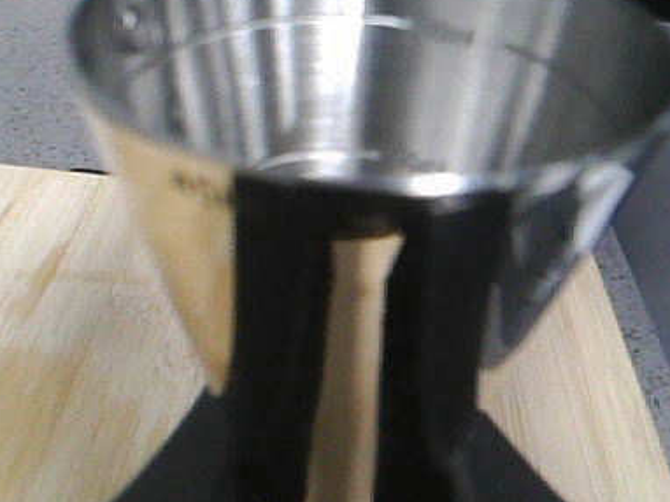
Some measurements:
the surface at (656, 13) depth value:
750 millimetres
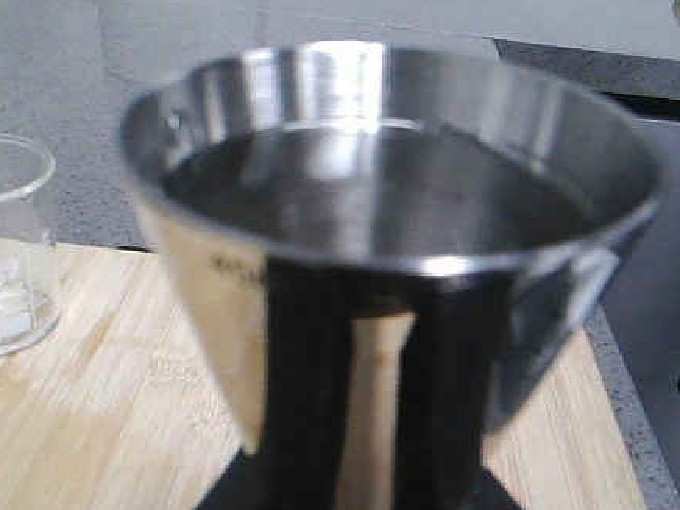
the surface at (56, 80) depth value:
523 millimetres
